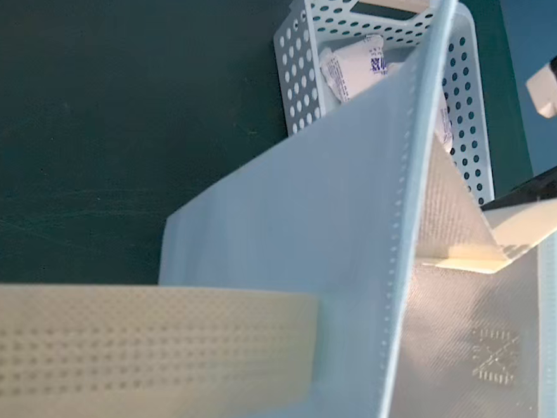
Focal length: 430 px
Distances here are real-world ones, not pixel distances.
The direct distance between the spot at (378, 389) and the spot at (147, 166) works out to 33.3 centimeters.
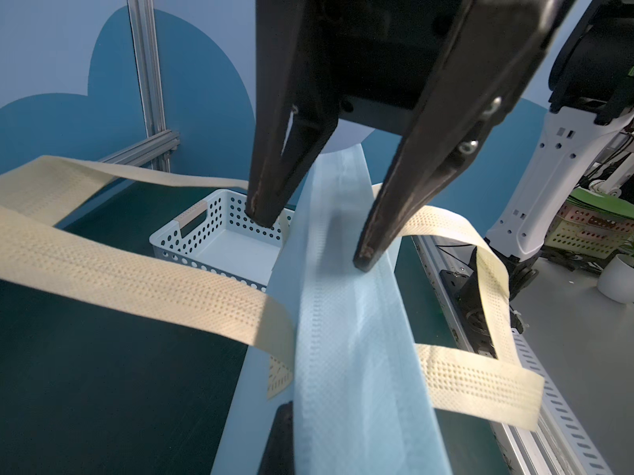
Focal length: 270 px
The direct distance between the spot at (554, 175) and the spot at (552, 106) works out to 8.7 centimeters.
